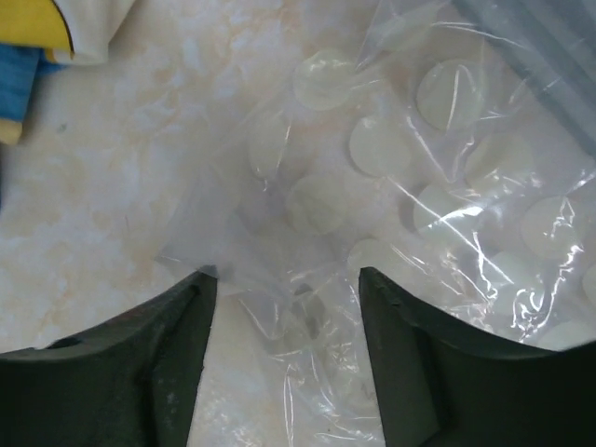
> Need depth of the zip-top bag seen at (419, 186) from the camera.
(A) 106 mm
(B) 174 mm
(B)
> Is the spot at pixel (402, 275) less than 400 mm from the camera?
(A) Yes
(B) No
(A)
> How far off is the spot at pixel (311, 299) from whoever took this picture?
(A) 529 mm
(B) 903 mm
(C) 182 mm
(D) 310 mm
(C)
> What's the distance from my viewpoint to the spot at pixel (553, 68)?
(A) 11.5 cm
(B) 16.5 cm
(B)
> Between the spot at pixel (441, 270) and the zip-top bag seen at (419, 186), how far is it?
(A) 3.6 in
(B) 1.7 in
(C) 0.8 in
(B)
